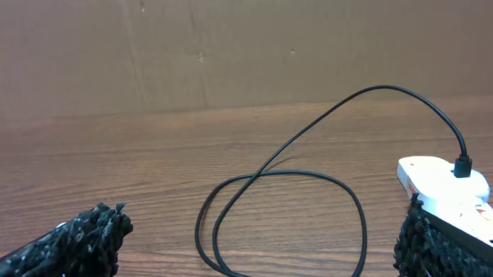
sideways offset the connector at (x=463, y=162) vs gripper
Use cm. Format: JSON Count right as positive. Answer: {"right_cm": 19.6}
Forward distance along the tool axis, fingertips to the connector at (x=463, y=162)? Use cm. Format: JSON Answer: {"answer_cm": 16.8}
